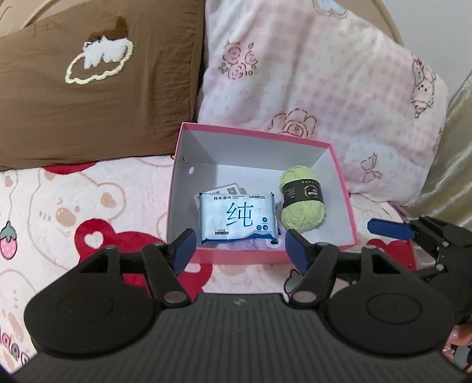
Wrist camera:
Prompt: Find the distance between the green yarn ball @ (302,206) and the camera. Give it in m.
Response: I'd say 0.363 metres.

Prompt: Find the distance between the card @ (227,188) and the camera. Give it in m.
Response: I'd say 0.387 metres.

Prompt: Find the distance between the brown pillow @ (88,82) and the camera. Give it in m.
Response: I'd say 0.300 metres.

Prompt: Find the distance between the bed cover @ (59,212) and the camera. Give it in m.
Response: I'd say 0.308 metres.

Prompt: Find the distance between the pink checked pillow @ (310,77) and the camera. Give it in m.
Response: I'd say 0.357 metres.

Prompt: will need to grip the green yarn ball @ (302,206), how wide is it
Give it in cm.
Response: The green yarn ball @ (302,206): about 7.3 centimetres.

